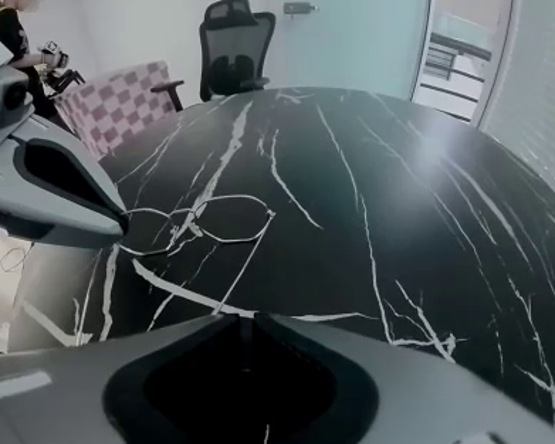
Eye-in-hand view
State how much farther from the camera the spot at (189, 50) is than the spot at (234, 17).
Answer:
It's 36.9 cm farther away.
Is the spot at (332, 256) further away from the camera than the spot at (369, 206)?
Answer:
no
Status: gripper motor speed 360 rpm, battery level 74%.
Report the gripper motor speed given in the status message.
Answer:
The gripper motor speed is 360 rpm.
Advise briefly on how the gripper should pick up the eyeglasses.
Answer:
Gently, by the frame, without touching the lenses.
Work out how far the spot at (233, 240) is from the camera's viewpoint.
Answer:
It's about 17.6 cm away.
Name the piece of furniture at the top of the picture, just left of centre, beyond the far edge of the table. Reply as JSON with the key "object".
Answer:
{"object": "office chair"}
Now determine: the round black marble table located at (436, 222) or the black office chair located at (239, 43), which is farther from the camera?
Answer:
The black office chair is the more distant one.
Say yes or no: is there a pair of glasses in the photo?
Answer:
Yes, there is.
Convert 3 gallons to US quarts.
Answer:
12 US quarts, for US gallons.
